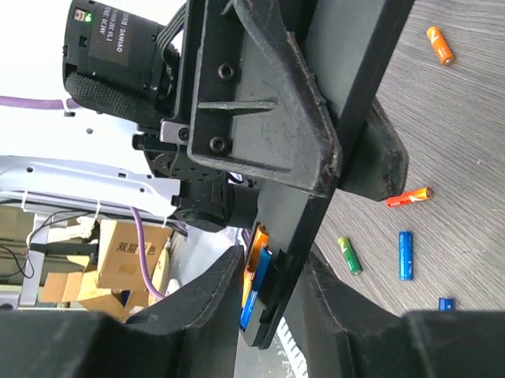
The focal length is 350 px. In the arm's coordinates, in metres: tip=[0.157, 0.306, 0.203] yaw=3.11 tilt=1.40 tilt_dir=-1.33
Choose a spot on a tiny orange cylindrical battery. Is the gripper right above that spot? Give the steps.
Tiny orange cylindrical battery: pixel (437, 39)
Going straight down, the gripper lands at: (493, 291)
Gap right in the picture ≈ 0.009 m, ignoring height (the point only appears left of the landing spot because of the viewpoint)
Gap up in the picture ≈ 0.218 m
Picture right, in the arm's axes = (cos(yaw), sin(yaw)) = (cos(3.11), sin(3.11)) = (-1.000, 0.032)
Picture up, in the arm's axes = (-sin(yaw), cos(yaw)) = (-0.032, -1.000)
Move = gap right × picture right + gap up × picture up = 0.009 × (-1.000, 0.032) + 0.218 × (-0.032, -1.000) = (-0.016, -0.218) m
Target = tip + move = (0.157, 0.306) + (-0.016, -0.218) = (0.141, 0.088) m
Length of the move = √((-0.016)² + (-0.218)²) = 0.219 m
Lined up (within 0.02 m)? 0.219 ≥ 0.02, so no
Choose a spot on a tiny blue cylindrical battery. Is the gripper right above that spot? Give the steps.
Tiny blue cylindrical battery: pixel (405, 237)
Going straight down, the gripper lands at: (493, 291)
Gap right in the picture ≈ -0.059 m
Gap up in the picture ≈ 0.053 m
Picture right, in the arm's axes = (cos(yaw), sin(yaw)) = (cos(3.11), sin(3.11)) = (-1.000, 0.032)
Picture up, in the arm's axes = (-sin(yaw), cos(yaw)) = (-0.032, -1.000)
Move = gap right × picture right + gap up × picture up = -0.059 × (-1.000, 0.032) + 0.053 × (-0.032, -1.000) = (0.057, -0.055) m
Target = tip + move = (0.157, 0.306) + (0.057, -0.055) = (0.214, 0.251) m
Length of the move = √(0.057² + (-0.055)²) = 0.079 m
Lined up (within 0.02 m)? 0.079 ≥ 0.02, so no
